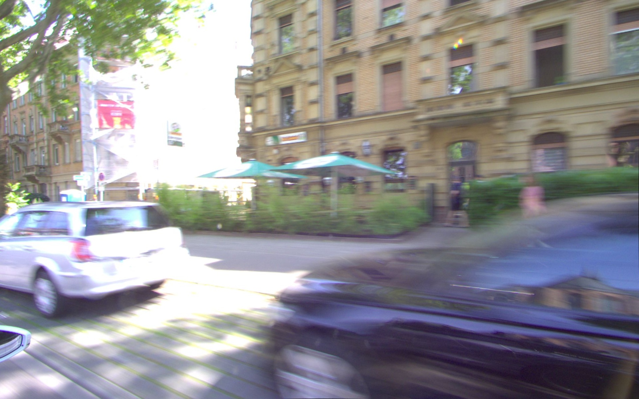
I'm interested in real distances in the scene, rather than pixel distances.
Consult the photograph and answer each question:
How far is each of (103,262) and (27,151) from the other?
4523 cm

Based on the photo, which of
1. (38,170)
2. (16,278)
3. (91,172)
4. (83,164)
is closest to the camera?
(16,278)

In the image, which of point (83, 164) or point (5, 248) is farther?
point (83, 164)

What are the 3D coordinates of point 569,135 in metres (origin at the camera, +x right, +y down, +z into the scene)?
(9.25, -2.50, 12.12)

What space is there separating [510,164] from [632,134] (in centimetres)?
374

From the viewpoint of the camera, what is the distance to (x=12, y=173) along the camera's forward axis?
9569 mm

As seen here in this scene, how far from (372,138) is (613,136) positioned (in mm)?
8968

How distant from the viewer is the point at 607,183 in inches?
268

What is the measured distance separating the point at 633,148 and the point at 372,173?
33.7 feet

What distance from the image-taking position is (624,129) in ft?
37.5

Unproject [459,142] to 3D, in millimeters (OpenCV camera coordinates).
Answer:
(6044, -2603, 14110)

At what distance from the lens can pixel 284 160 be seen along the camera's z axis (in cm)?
1872

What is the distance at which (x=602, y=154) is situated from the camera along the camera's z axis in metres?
11.5

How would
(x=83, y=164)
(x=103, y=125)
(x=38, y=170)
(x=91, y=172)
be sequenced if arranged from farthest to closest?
(x=38, y=170) > (x=83, y=164) > (x=103, y=125) > (x=91, y=172)

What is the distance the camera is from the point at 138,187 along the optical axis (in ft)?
85.0

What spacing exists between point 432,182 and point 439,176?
1.19ft

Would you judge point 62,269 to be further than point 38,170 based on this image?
No

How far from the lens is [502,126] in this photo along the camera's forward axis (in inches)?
479

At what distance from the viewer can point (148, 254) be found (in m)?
4.62

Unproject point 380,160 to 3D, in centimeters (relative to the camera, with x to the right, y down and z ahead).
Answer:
(293, -212, 1577)

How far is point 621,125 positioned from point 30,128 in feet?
161

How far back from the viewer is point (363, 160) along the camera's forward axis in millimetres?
16075
